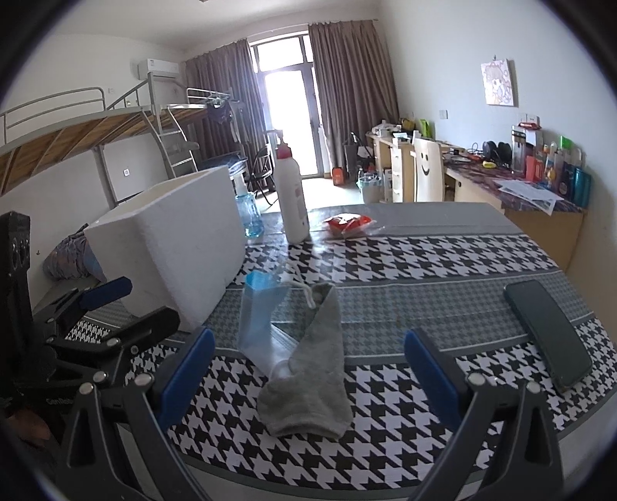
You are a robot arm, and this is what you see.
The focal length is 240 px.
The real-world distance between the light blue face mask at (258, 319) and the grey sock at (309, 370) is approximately 6.9 cm.
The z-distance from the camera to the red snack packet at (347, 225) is 40.0 cm.
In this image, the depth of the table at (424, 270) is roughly 30.0 cm.
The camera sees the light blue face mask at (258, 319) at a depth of 21.8 cm.
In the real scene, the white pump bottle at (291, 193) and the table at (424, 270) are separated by 23.5 cm, point to point.
